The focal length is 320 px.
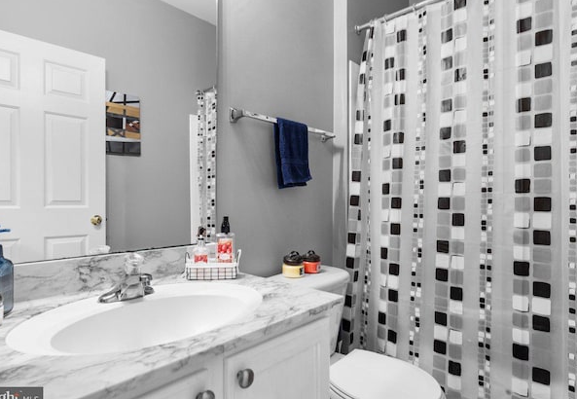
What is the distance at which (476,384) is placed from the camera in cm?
153

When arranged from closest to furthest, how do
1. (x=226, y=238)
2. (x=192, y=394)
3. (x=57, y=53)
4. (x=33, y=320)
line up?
(x=192, y=394) → (x=33, y=320) → (x=57, y=53) → (x=226, y=238)

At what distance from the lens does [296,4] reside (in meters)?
1.73

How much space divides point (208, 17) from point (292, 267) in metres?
1.14

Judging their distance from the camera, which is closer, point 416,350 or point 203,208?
point 203,208

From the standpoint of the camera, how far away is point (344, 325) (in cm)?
192

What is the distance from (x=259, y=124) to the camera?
1.52m

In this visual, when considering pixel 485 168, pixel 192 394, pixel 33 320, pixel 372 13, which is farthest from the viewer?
pixel 372 13

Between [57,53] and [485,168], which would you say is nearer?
[57,53]

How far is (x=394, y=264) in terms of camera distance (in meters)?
1.74

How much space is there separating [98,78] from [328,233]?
144 cm

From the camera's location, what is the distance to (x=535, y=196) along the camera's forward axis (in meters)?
1.39

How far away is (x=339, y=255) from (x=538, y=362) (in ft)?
3.40

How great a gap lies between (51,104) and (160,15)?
52 cm

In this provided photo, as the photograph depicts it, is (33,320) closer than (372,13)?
Yes

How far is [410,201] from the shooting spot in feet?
5.66

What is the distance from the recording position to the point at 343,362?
54.2 inches

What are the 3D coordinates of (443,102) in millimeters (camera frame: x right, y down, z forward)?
(783, -490, 1628)

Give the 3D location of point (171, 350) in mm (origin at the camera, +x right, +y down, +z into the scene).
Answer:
(-216, 280, 596)

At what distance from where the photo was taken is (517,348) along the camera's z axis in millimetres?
1426

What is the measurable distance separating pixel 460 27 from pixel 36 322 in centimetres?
200

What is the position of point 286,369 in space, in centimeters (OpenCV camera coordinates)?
(-1, 42, 80)

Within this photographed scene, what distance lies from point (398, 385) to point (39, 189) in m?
1.35
